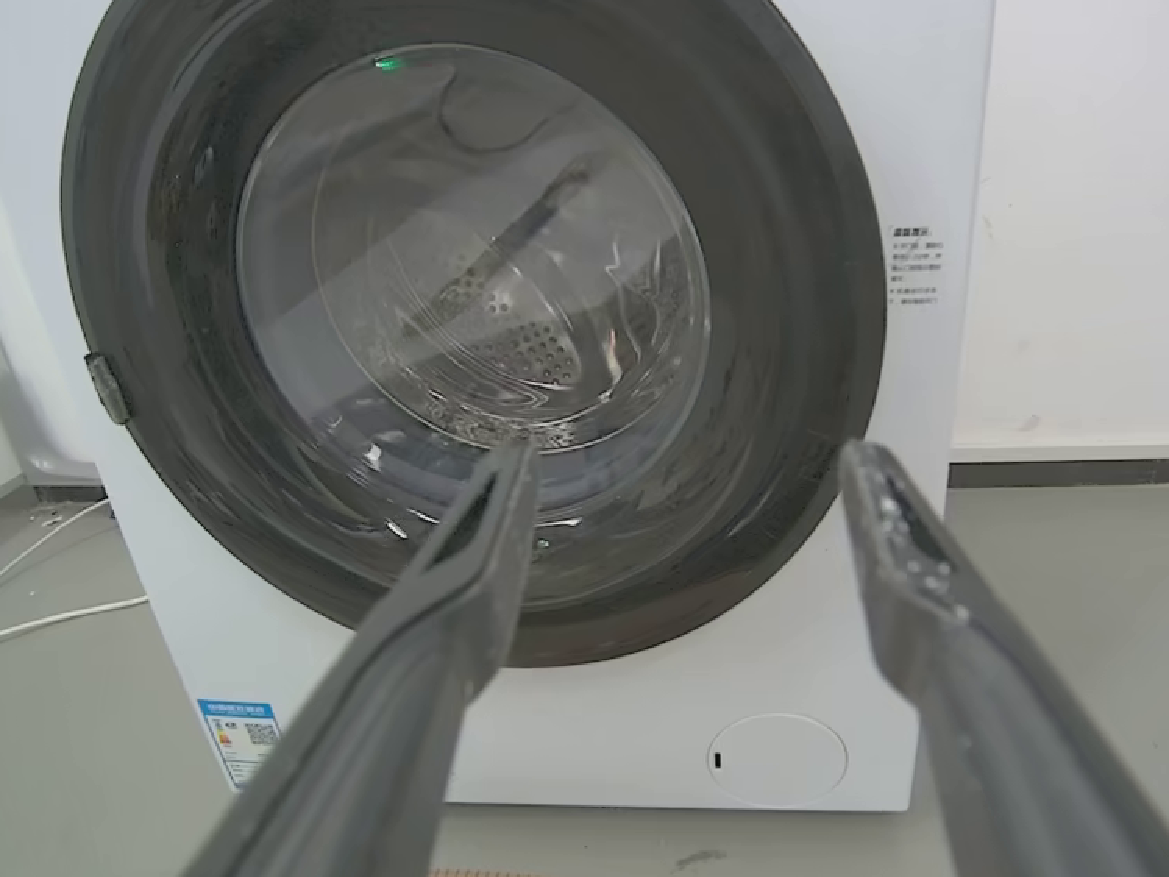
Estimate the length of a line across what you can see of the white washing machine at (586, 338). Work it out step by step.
Physical size ≈ 59.0 cm
Edges: (55, 338), (959, 338)
Size in pixels = 959 − 55 = 904 px
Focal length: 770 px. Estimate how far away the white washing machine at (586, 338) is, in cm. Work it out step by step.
Depth = focal length × physical size / size in pixels = 770 × 59.0 / 904 = 50.3 cm
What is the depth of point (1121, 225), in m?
0.968
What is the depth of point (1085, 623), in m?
0.904
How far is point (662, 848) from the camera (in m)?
0.672
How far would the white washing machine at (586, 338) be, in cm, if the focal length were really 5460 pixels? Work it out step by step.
Depth = focal length × physical size / size in pixels = 5460 × 59.0 / 904 = 356.3 cm
